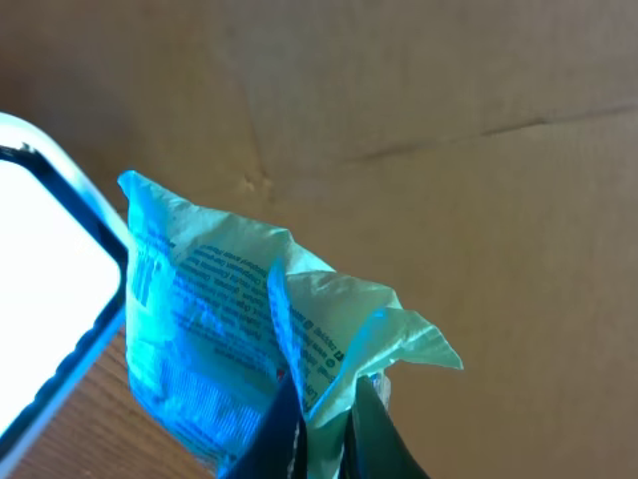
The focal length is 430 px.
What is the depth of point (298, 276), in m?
0.102
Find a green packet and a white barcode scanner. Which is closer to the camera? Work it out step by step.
Green packet: at (245, 313), depth ≈ 10.6 cm
White barcode scanner: at (17, 233), depth ≈ 12.6 cm
Comparison: 10.6 < 12.6
Closer: green packet
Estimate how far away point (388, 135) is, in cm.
20.3
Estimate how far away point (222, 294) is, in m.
0.109
